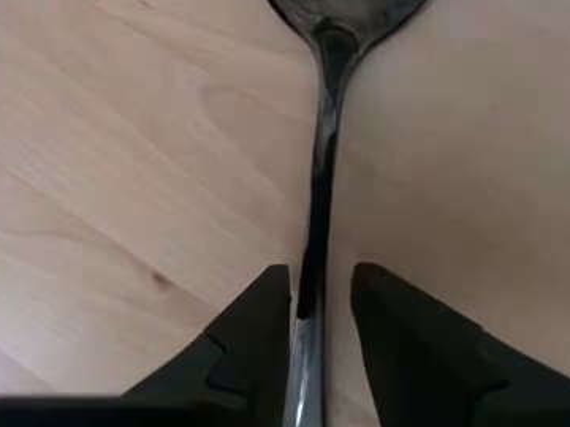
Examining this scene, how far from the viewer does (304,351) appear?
0.09 metres

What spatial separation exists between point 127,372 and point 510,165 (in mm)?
75

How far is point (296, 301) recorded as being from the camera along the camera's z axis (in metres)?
0.09

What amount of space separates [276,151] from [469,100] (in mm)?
31

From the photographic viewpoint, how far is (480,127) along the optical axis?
7.5cm

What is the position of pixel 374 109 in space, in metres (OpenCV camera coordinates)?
(0.014, -0.016, 0.078)

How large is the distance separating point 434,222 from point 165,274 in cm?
4.7

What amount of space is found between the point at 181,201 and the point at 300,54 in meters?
0.03

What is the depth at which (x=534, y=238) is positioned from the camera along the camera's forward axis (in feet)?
0.26

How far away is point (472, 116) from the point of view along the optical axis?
0.247ft

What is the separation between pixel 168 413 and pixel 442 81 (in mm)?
61

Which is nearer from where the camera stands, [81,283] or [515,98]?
[515,98]

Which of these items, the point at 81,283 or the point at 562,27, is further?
the point at 81,283

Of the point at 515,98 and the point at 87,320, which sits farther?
the point at 87,320

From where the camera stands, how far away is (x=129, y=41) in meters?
0.09

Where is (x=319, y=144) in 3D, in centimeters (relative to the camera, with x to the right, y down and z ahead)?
(0.5, -1.1, 8.1)

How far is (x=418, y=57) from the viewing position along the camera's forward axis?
7.5 centimetres

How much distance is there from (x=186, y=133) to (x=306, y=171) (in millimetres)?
22

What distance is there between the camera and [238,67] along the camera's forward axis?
8.2cm

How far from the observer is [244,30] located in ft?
0.27

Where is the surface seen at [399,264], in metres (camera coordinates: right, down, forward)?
(0.018, 0.008, 0.082)
